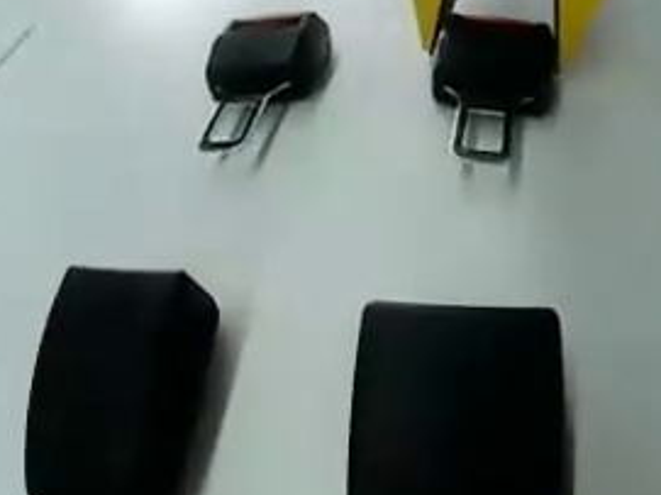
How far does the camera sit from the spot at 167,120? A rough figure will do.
24 cm
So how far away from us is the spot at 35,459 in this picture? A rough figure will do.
13 cm
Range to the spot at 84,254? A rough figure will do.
20 cm
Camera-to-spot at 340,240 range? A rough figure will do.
18 cm
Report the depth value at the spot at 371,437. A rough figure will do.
11 cm
